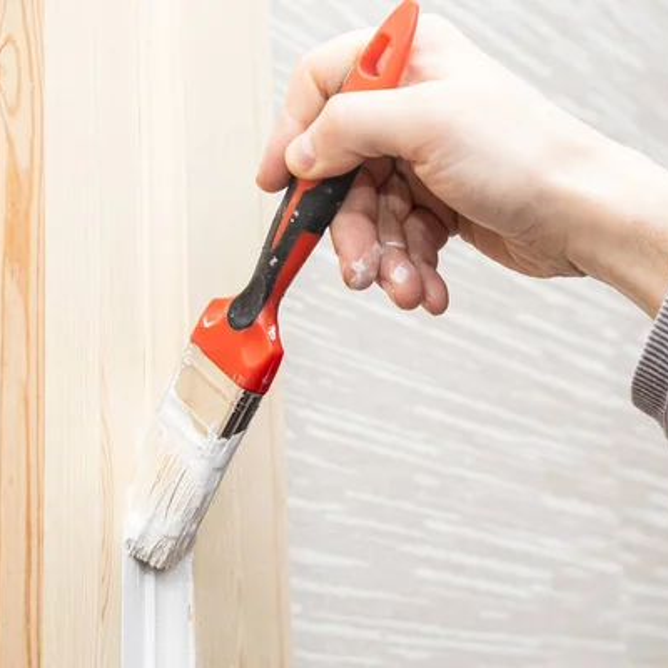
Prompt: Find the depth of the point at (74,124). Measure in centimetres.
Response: Close to 76 centimetres.

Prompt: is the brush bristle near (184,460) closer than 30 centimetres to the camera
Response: No

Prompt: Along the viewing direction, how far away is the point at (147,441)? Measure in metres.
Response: Roughly 0.75 metres.

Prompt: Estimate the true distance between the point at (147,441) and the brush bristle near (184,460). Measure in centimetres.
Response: About 4 centimetres.

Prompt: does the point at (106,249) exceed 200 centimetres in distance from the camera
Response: No

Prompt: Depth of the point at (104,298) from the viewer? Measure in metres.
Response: I'd say 0.76 metres.

